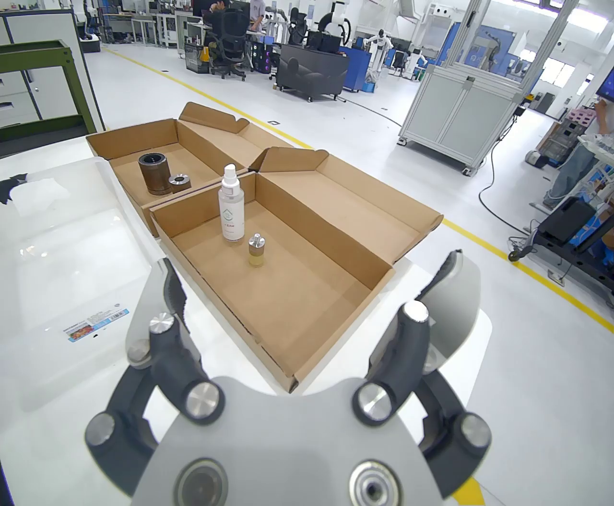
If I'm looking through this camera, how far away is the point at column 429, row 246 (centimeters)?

About 143.8 centimeters.

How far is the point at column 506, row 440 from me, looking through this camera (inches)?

About 29.3 inches.

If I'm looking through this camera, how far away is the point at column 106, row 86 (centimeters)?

About 257.3 centimeters.

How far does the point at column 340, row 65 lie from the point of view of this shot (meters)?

About 3.160 meters.

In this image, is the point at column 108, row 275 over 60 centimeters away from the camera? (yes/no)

No.

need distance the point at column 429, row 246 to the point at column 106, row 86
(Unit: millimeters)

About 3866 millimeters.

